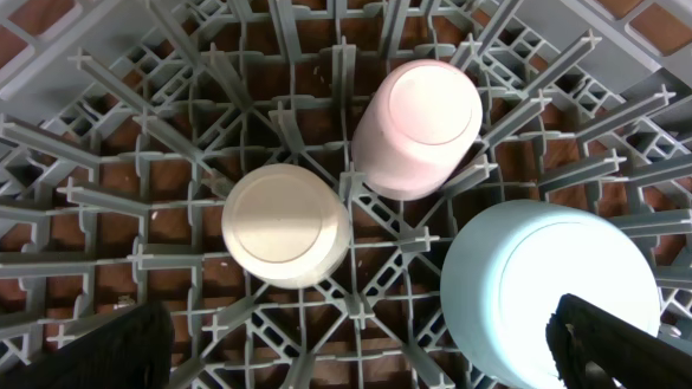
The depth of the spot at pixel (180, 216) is 0.293 m.
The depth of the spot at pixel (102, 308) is 0.282 m.
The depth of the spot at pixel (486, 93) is 0.298 m.
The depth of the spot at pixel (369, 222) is 0.293 m.
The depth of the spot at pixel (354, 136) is 0.276 m.
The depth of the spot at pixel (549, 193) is 0.300 m.
